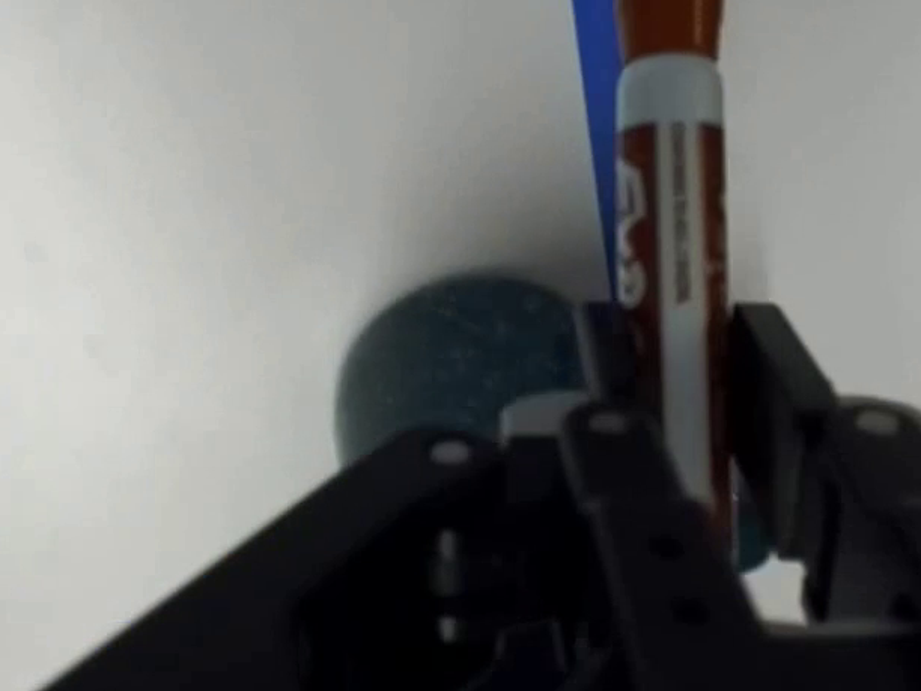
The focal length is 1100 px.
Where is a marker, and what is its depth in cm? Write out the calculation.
Pixel: (671, 232)
Endpoints: (618, 215), (723, 214)
Span in the image = √((723 − 618)² + (215 − 214)²) = 105 px
Actual span ≈ 1.7 cm
Depth = focal length × actual span / span in the image = 1100 × 1.7 / 105 = 17.8 cm
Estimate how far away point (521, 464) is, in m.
0.128
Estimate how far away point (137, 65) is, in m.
0.298
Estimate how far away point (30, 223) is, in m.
0.310
